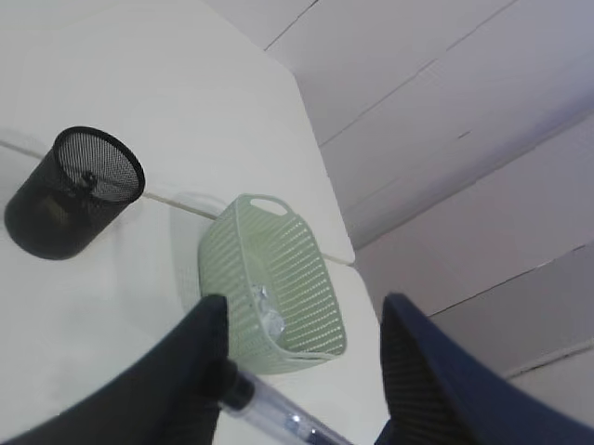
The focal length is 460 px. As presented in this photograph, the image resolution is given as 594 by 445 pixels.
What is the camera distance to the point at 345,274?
0.840 m

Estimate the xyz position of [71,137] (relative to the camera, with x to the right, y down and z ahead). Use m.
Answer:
(-0.196, -0.074, 0.399)

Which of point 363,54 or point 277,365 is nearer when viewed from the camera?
point 277,365

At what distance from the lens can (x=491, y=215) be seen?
71.37 inches

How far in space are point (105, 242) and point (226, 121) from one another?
1.280 feet

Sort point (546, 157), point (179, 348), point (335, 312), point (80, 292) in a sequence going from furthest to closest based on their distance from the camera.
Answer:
point (546, 157), point (335, 312), point (80, 292), point (179, 348)

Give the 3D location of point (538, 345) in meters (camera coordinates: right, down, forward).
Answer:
(0.794, 0.402, 1.530)

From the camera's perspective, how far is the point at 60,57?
1.924ft

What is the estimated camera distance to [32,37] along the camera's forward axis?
0.564 meters

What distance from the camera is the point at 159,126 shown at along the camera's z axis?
66.2 centimetres

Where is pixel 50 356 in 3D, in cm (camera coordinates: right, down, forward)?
(-20.6, 11.2, 39.1)

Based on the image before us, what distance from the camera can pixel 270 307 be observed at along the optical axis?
0.518 m

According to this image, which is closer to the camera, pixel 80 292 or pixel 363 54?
pixel 80 292

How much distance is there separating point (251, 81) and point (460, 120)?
0.852 m

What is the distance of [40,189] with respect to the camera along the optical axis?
38.9 cm

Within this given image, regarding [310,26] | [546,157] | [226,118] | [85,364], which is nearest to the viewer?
[85,364]

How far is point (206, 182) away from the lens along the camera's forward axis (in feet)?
2.211

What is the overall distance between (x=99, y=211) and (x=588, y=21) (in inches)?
56.99

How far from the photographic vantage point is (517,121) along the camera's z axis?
1608 millimetres

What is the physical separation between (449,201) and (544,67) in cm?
64.8

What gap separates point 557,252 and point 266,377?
1.509 m

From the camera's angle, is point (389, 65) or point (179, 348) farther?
point (389, 65)

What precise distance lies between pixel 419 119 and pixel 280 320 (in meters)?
1.159
